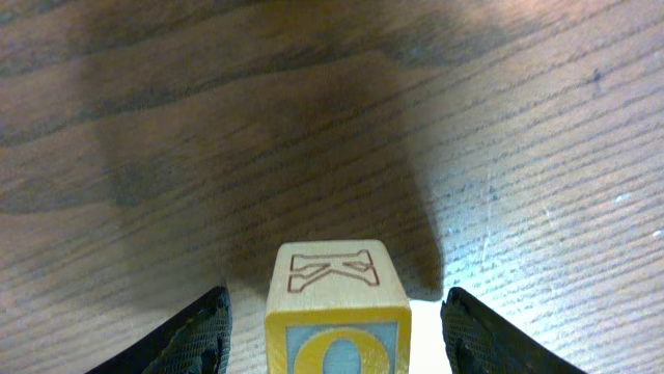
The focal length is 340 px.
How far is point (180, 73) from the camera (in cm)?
8.0
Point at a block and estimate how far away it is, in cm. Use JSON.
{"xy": [337, 315], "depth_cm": 6.6}
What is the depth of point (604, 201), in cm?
9.5
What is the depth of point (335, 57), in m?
0.081
